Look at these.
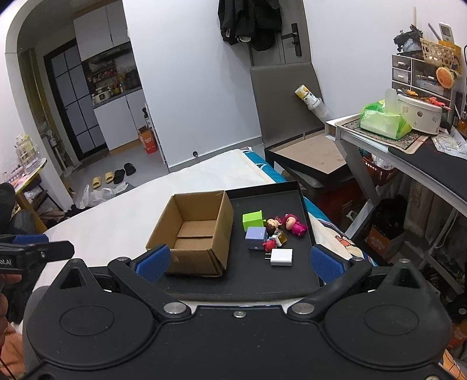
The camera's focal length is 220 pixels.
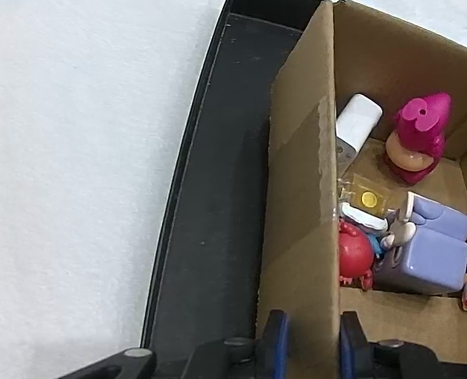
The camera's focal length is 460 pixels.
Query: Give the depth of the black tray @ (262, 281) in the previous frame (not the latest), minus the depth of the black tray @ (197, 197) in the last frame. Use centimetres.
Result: 18.0 cm
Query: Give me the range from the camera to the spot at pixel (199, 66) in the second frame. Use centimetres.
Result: about 31.8 cm
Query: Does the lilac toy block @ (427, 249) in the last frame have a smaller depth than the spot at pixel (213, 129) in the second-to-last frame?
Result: yes
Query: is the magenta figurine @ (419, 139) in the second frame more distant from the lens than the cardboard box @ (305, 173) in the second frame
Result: yes
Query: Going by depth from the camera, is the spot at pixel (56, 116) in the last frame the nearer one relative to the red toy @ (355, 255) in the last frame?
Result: no
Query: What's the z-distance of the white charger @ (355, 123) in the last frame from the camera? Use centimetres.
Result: about 25.6 cm
